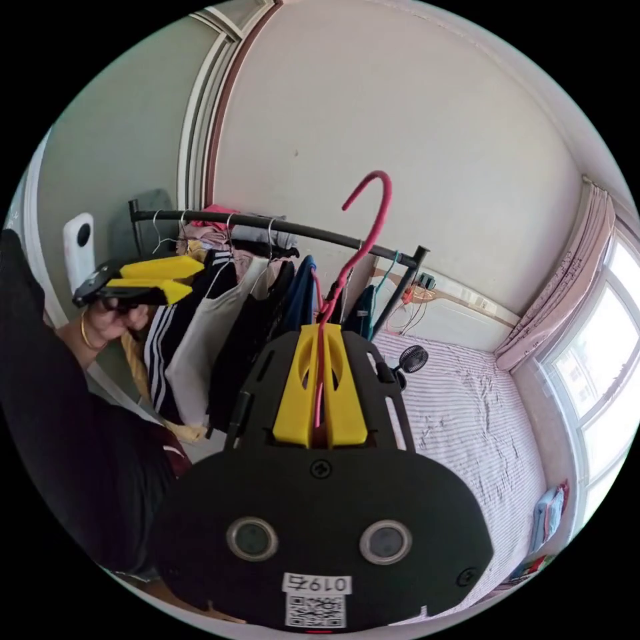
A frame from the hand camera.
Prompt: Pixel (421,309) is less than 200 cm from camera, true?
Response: yes

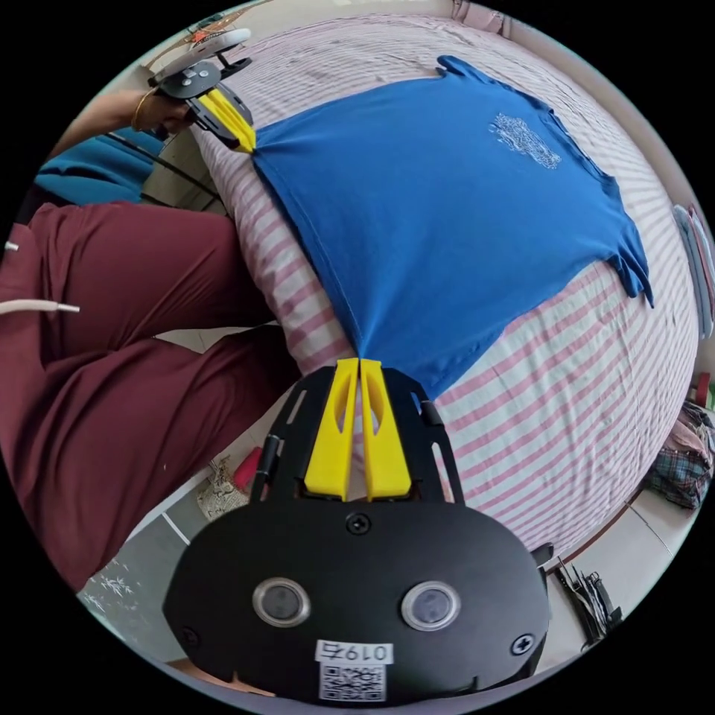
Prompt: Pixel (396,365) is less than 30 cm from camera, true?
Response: yes

